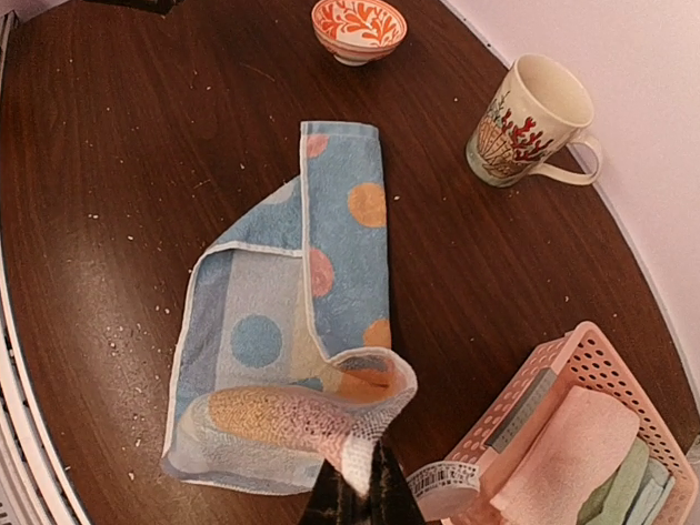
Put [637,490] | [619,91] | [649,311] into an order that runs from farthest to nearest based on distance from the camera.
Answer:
[649,311] → [619,91] → [637,490]

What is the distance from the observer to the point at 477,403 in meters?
0.33

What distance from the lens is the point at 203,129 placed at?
36.6cm

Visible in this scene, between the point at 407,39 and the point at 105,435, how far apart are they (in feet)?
1.94

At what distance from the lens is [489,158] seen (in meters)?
0.37

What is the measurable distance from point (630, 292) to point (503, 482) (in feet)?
0.98

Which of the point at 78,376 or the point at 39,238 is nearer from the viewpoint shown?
the point at 78,376

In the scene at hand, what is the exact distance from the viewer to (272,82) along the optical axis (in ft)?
1.31

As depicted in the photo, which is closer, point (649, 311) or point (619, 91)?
point (619, 91)

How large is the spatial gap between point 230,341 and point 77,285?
165 mm

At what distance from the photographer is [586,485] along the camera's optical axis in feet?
0.81

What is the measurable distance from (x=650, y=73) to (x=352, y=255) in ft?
1.40

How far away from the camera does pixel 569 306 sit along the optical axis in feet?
1.23

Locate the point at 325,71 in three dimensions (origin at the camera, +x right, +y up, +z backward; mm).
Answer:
(-31, 232, -418)

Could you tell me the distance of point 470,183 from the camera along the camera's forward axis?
0.40 m

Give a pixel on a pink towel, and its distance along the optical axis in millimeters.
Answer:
[572,452], 268 millimeters

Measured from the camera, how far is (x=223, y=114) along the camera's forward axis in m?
0.38

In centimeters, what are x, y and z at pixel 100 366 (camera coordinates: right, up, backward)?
(-22.4, -9.3, -27.8)
